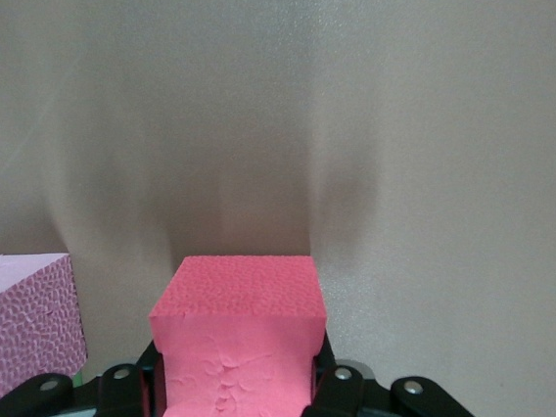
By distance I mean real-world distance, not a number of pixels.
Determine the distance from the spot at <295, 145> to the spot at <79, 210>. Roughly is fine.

11 cm

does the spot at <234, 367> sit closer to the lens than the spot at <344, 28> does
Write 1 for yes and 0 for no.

1

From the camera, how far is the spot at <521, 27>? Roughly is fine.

16 cm

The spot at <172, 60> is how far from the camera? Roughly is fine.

17 cm

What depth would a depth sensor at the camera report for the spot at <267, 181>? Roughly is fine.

18 cm

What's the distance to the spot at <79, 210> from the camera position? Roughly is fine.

18 cm

